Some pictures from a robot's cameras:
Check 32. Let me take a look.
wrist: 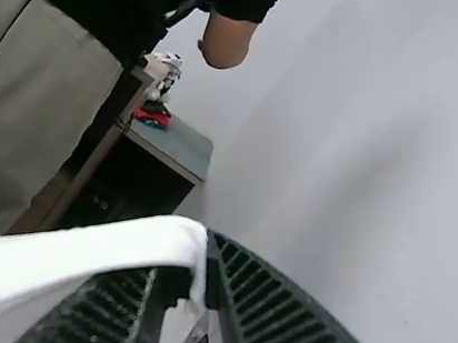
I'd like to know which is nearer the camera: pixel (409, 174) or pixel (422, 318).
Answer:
Pixel (422, 318) sits closer.
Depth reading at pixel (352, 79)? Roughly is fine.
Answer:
41 in from the camera.
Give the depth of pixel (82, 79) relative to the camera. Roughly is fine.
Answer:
About 30 in from the camera.
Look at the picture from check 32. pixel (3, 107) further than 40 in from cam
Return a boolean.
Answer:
False
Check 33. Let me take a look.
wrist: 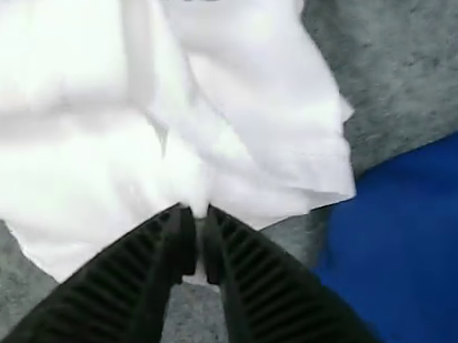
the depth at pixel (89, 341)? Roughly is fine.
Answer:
The camera is 4 in from pixel (89, 341).
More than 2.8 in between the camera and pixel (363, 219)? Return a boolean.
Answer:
True
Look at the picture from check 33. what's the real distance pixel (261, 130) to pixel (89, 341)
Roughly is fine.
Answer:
About 3 in, straight-line.
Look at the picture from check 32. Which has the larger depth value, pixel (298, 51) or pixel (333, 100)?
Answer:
Pixel (298, 51) is the farther one.
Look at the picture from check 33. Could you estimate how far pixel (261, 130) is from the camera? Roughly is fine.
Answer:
Maybe 6 in.
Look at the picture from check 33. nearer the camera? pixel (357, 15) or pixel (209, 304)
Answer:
I'd say pixel (357, 15).
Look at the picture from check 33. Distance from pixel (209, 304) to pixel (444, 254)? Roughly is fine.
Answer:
Estimated: 4 in.
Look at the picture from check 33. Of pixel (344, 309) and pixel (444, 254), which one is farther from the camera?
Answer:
The more distant is pixel (444, 254).
